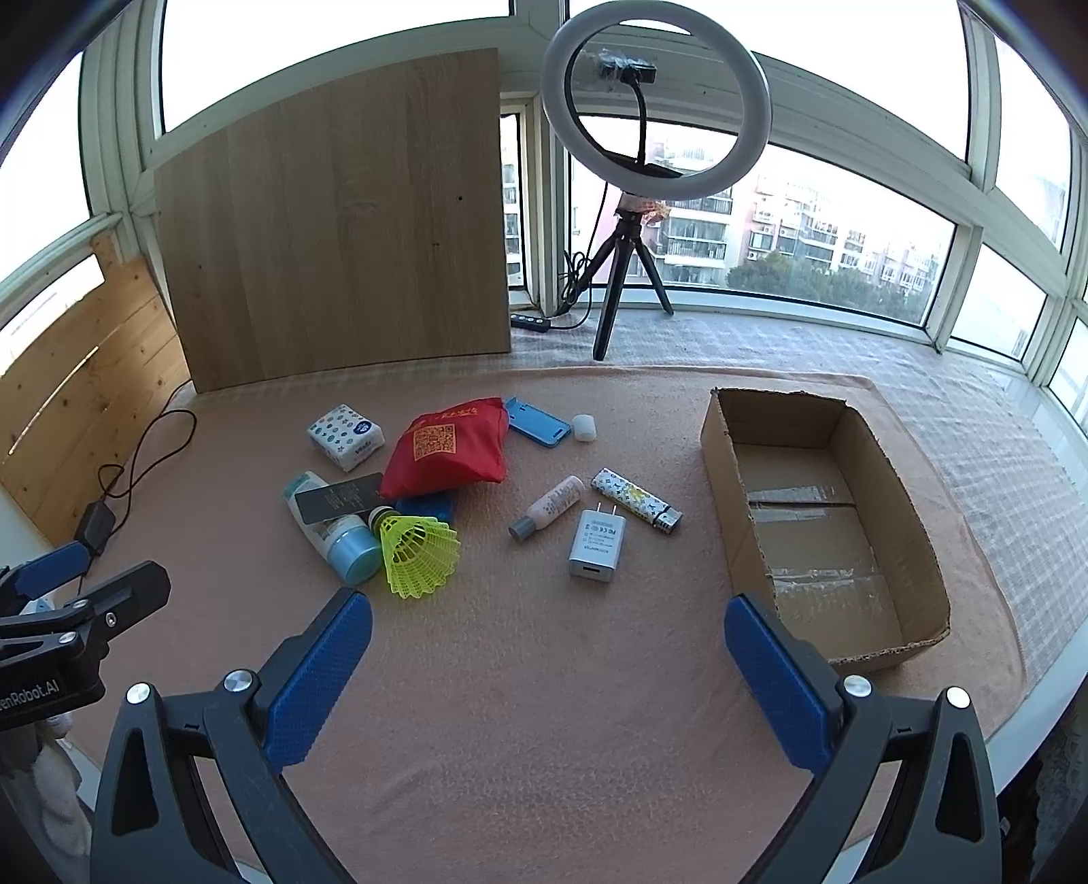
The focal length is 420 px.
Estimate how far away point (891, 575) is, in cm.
26.7
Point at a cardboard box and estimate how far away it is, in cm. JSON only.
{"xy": [825, 535], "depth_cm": 31.5}
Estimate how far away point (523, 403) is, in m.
0.44
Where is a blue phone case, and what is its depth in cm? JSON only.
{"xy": [530, 421], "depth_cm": 42.5}
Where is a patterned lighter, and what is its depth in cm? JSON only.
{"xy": [613, 486], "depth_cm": 35.7}
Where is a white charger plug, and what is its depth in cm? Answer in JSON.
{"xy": [598, 538], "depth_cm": 30.5}
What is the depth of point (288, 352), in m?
0.51
